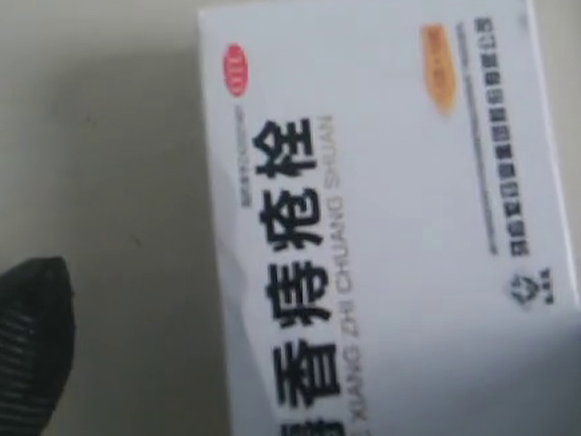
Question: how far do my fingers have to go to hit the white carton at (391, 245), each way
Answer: right: 7 millimeters, then up: 23 millimeters, then back: 16 millimeters

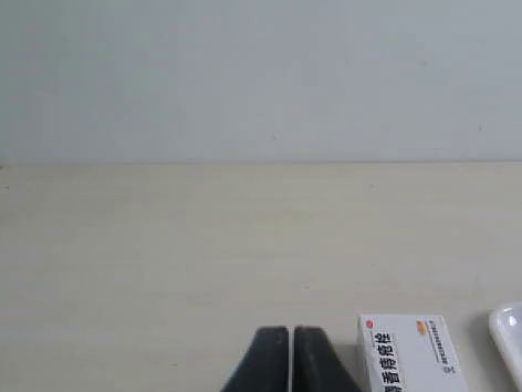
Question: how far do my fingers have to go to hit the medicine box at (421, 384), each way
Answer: right: 70 millimeters, then down: 115 millimeters, then forward: 146 millimeters

